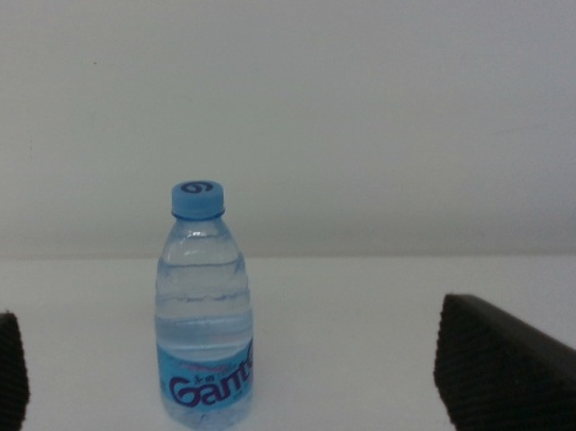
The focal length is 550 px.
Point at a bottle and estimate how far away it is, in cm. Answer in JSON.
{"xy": [204, 308], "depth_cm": 33.4}
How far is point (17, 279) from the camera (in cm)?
55.1
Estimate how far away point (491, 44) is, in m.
0.568
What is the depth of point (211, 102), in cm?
59.7
